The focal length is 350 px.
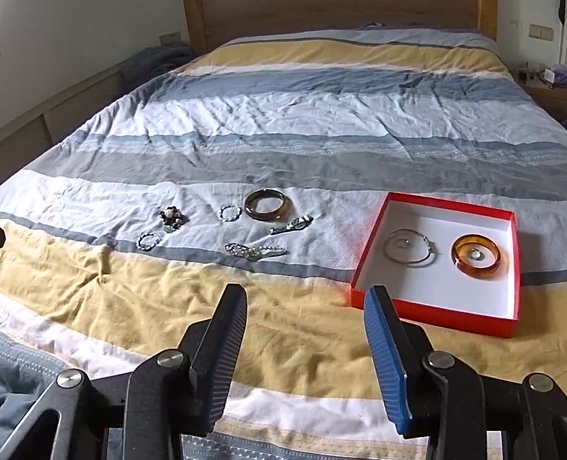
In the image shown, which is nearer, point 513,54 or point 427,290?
point 427,290

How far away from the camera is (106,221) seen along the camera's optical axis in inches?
24.31

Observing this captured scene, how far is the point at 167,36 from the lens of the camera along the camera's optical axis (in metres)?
1.956

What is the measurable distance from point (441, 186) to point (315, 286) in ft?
1.020

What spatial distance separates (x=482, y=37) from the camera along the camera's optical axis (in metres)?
1.315

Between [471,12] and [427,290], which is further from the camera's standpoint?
[471,12]

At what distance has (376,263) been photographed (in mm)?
460

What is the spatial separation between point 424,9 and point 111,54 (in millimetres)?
1887

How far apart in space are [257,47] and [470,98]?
1.051 m

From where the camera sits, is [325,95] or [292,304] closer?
[292,304]

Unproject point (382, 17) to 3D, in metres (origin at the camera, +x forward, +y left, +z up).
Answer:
(1.561, -0.529, 1.153)

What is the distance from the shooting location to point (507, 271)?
401mm

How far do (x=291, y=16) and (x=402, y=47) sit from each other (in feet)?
2.338

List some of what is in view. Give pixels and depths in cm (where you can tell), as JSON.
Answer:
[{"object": "dark flower brooch", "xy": [170, 216], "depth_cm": 59.2}, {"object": "small silver bead ring", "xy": [229, 212]}, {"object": "wooden headboard", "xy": [337, 4], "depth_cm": 158.3}, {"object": "silver clip", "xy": [292, 225], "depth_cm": 55.1}, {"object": "thin silver hoop bangle", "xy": [410, 247]}, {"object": "see-through orange bangle", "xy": [475, 256]}]

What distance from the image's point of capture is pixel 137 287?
47.7 centimetres

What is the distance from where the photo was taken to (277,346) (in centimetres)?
37.7

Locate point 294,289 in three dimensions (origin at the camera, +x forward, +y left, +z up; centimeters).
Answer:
(44.6, -1.4, -7.8)

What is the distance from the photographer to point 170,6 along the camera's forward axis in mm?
1811
